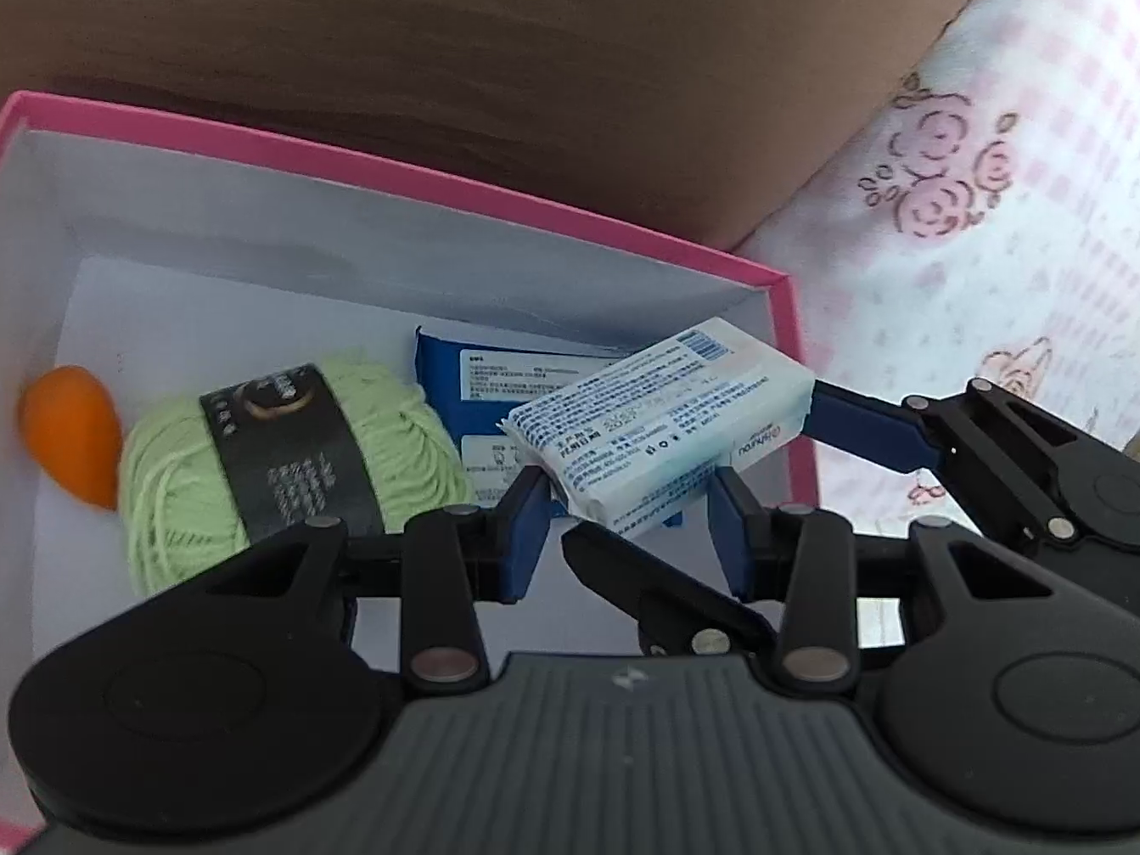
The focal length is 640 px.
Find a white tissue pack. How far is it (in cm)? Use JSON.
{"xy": [663, 428], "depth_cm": 16.1}
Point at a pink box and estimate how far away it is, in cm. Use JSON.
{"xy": [484, 207], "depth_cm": 18.9}
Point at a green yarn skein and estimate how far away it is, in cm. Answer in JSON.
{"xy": [279, 463], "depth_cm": 15.9}
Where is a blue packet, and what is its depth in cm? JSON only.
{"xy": [468, 394], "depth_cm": 25.0}
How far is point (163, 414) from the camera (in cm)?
15.1
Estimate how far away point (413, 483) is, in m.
0.184
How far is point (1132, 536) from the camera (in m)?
0.114
